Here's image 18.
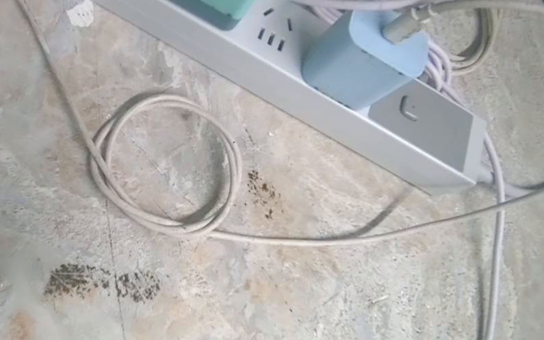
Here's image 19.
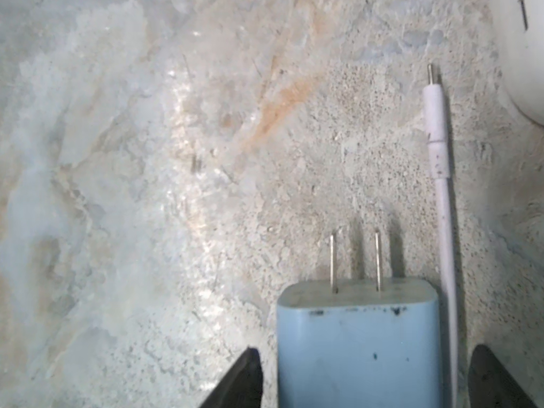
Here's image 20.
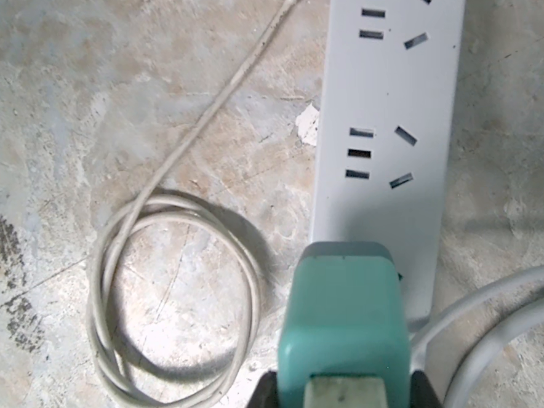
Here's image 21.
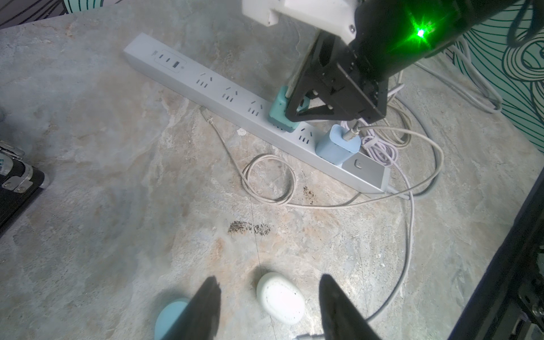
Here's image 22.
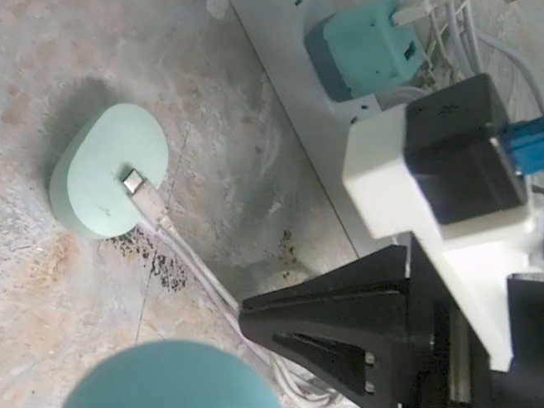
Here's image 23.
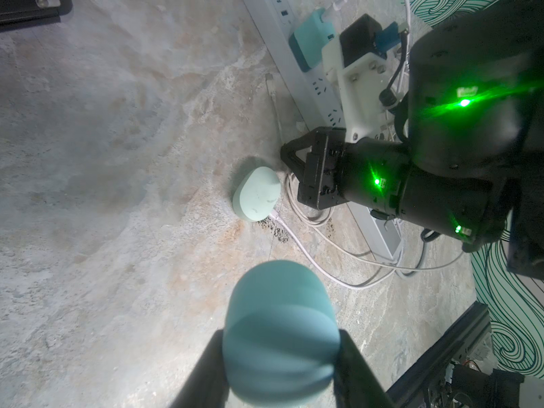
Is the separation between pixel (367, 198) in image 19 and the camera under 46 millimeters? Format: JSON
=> {"estimate": false}
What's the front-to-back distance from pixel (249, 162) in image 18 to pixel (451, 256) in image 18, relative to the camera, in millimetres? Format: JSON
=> {"estimate_mm": 46}
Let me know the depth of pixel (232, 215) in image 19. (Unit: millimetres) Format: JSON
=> {"estimate_mm": 124}
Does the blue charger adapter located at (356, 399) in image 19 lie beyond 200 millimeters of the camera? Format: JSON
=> {"estimate": false}
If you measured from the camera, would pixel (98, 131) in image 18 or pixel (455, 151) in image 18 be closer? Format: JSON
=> {"estimate": "pixel (98, 131) in image 18"}
